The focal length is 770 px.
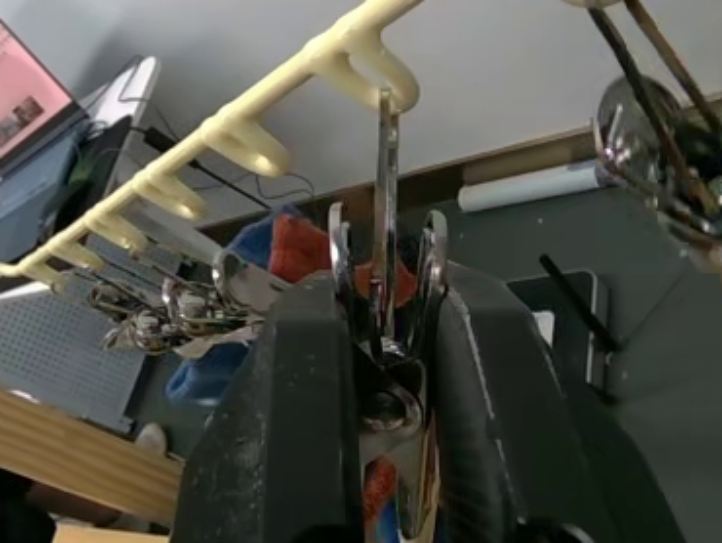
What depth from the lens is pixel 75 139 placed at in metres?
1.168

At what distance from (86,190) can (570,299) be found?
0.671 metres

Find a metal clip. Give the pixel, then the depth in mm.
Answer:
(385, 256), 101 mm

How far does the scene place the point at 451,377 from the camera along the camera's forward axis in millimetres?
81

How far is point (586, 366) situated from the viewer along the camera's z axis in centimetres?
104.9

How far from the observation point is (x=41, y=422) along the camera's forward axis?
51.7 cm

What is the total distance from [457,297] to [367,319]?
0.014m

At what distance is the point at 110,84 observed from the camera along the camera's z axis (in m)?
1.186

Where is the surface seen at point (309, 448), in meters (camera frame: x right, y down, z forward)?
(-0.005, 0.015, 0.066)

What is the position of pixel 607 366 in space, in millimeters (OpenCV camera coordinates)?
(337, 128, 1077)

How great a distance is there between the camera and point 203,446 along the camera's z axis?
0.072 meters

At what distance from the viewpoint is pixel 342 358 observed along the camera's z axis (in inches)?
2.99

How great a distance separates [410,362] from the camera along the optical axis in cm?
9.5
